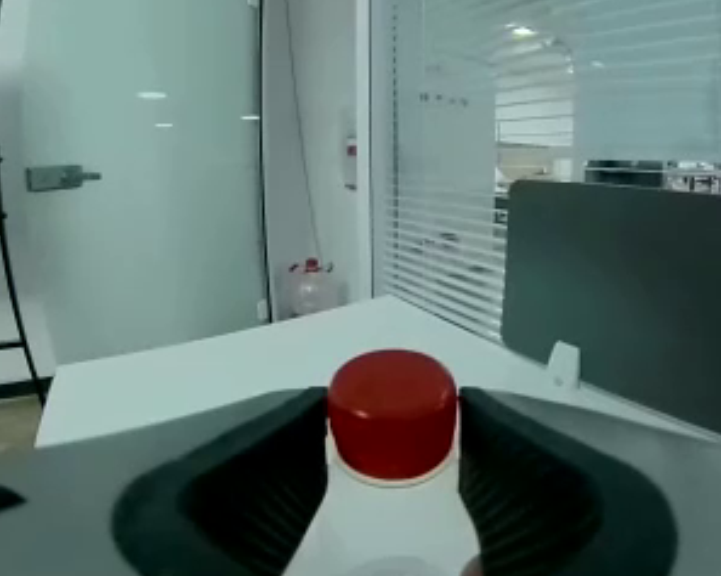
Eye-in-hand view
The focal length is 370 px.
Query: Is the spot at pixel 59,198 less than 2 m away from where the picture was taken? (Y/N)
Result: Y
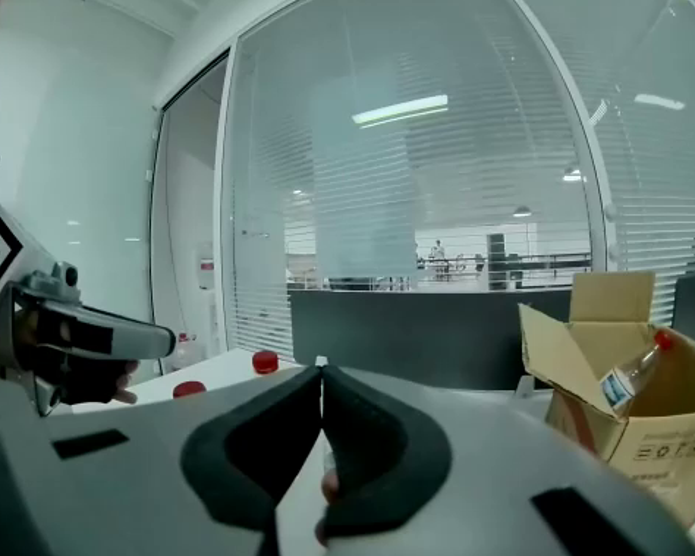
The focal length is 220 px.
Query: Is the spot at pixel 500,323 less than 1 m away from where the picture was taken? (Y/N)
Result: Y
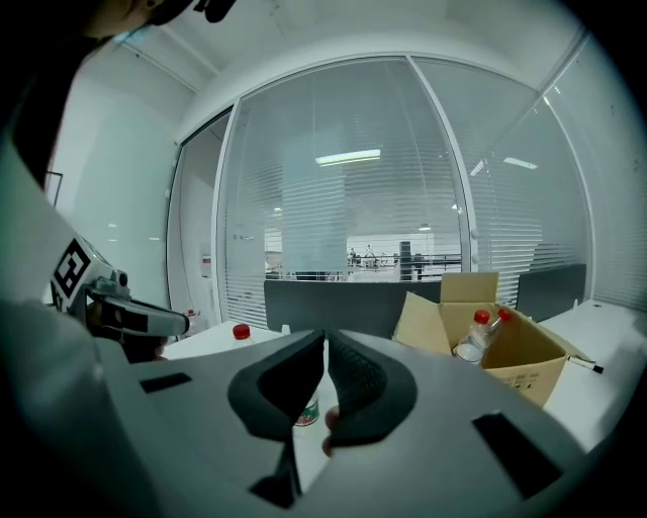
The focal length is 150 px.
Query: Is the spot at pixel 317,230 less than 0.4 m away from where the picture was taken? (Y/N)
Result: N
